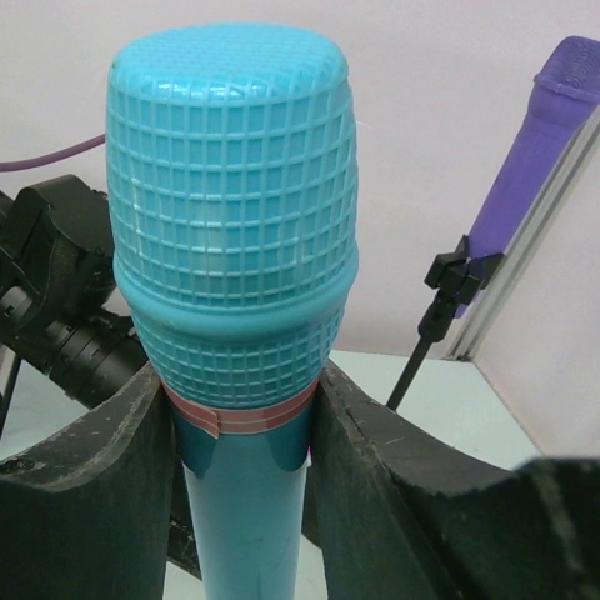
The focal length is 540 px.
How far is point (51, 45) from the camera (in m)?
0.60
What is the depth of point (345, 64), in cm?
7.6
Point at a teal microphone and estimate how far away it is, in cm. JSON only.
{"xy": [230, 100], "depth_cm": 6.8}
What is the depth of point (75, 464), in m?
0.07
